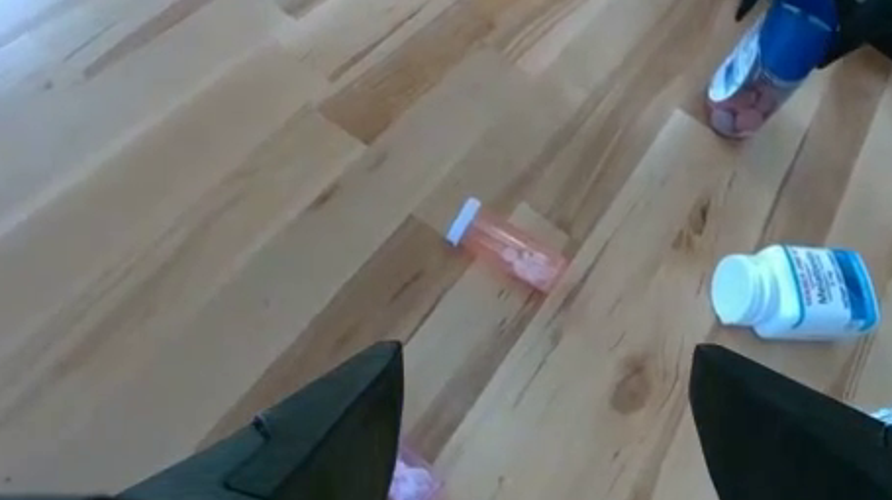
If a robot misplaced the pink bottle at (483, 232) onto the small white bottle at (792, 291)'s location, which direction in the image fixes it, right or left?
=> Left
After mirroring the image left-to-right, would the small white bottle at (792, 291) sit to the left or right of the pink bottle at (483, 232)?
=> Left
